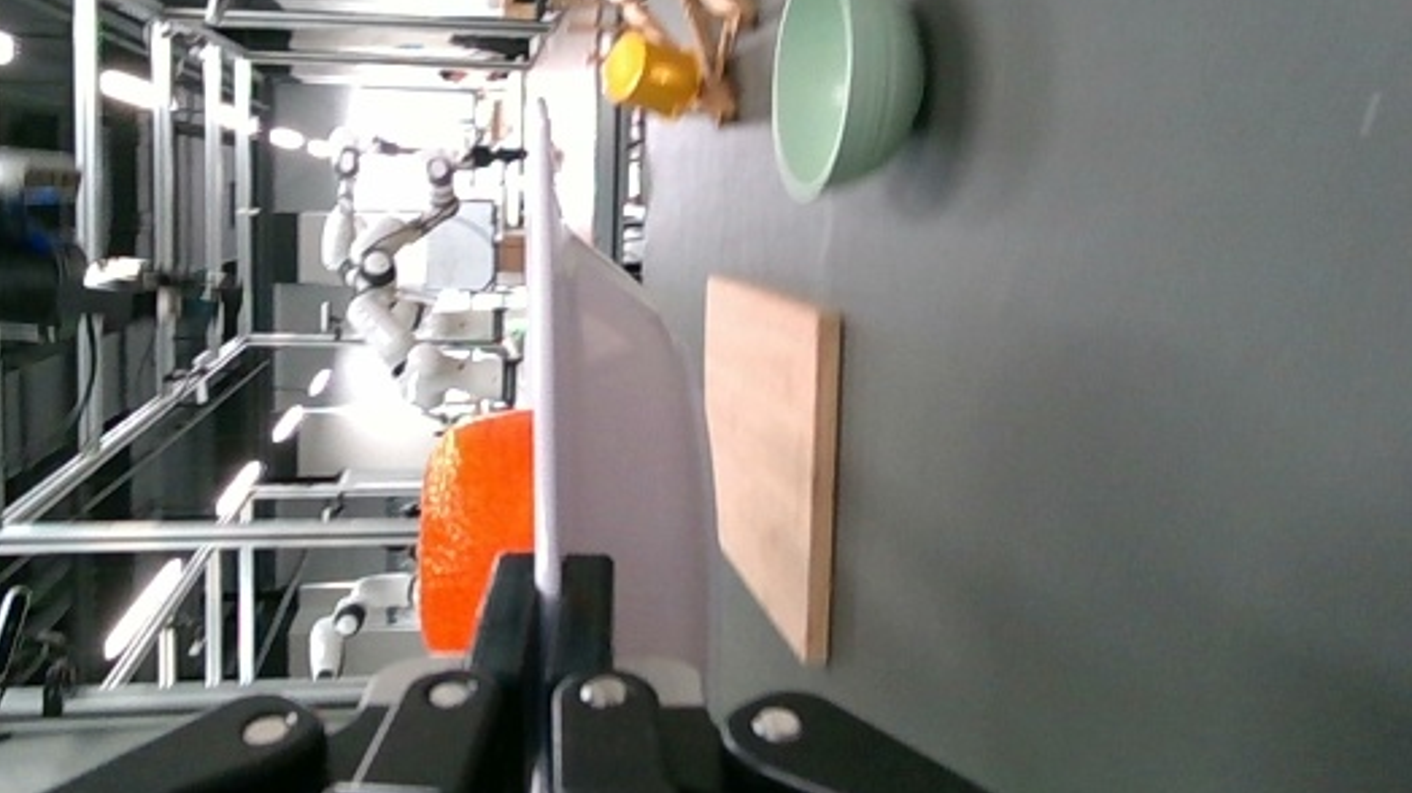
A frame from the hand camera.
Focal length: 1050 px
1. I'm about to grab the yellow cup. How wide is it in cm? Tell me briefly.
Something like 6.2 centimetres.
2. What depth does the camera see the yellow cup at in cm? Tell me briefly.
Close to 97.1 centimetres.
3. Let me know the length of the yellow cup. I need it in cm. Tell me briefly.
Maybe 9.2 centimetres.
